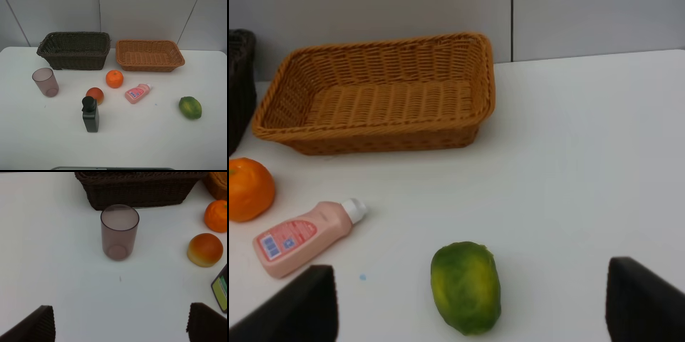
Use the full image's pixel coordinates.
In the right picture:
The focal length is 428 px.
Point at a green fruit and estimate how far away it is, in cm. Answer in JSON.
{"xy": [466, 287], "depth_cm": 35.6}
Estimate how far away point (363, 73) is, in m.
0.660
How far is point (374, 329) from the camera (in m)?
0.399
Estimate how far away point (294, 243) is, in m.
0.439
